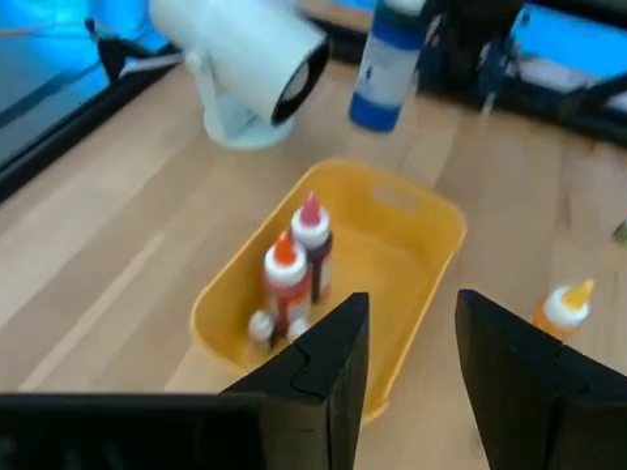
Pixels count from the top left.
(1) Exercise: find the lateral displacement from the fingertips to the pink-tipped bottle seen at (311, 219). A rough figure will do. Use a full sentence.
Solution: To be in line with the pink-tipped bottle seen at (311, 219), the fingertips should slide 0.06 metres left.
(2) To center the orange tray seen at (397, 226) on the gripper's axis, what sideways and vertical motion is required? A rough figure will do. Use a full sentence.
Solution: To line the gripper up with the orange tray seen at (397, 226) in its own frame, it should move 0.01 metres right and 0.07 metres down.
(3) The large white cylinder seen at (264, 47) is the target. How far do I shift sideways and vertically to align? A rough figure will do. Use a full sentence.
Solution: To point right at the large white cylinder seen at (264, 47), I need to shift 0.12 metres left and 0.09 metres up.
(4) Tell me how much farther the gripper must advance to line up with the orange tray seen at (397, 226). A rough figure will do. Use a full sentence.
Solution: To be level with the orange tray seen at (397, 226), the gripper must still advance 0.29 metres.
